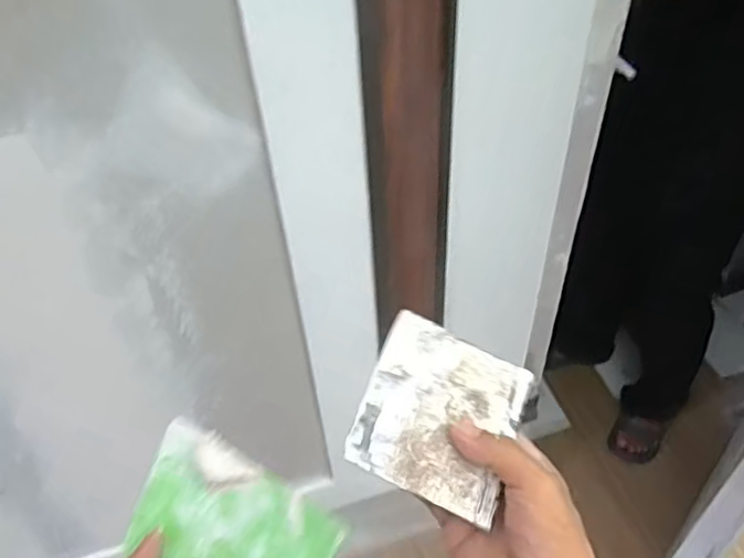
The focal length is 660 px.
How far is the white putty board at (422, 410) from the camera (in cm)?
41.6
